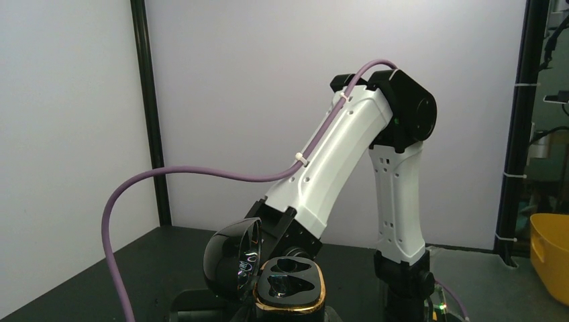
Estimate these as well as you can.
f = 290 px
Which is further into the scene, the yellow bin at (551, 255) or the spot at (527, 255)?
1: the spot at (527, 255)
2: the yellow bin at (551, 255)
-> 1
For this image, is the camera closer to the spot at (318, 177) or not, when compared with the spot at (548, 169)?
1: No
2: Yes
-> 2
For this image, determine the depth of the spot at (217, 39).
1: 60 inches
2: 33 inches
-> 2
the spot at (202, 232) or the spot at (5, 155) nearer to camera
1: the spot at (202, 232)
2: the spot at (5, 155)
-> 2
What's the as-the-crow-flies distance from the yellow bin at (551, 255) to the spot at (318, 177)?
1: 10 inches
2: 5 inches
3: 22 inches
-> 3
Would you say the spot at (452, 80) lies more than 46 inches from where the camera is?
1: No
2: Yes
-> 1
